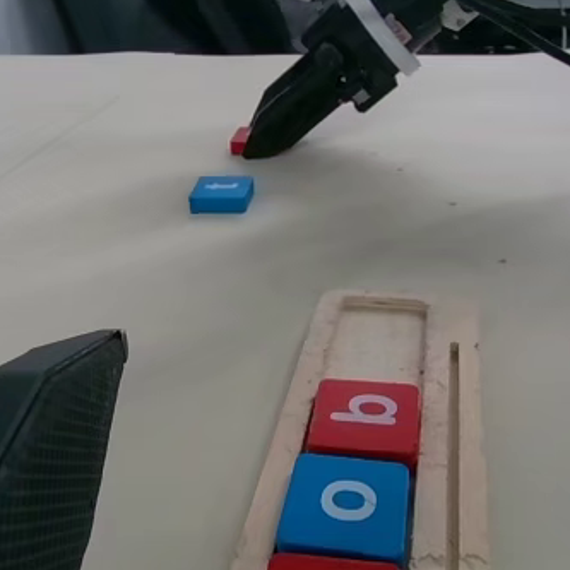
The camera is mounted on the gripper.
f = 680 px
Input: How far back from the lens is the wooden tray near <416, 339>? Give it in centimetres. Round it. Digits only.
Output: 23
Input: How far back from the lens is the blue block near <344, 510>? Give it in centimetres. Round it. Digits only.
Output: 16
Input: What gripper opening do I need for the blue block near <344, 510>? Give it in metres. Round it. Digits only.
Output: 0.03
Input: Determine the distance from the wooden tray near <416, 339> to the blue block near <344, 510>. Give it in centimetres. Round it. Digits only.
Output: 9
